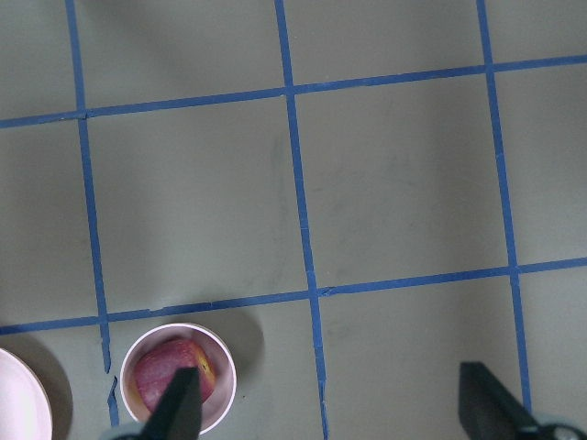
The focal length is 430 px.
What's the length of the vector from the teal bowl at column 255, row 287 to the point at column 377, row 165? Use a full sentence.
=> I don't see the teal bowl anywhere in the frame.
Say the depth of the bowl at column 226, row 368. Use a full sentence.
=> The bowl at column 226, row 368 appears at a camera distance of 48.4 centimetres.
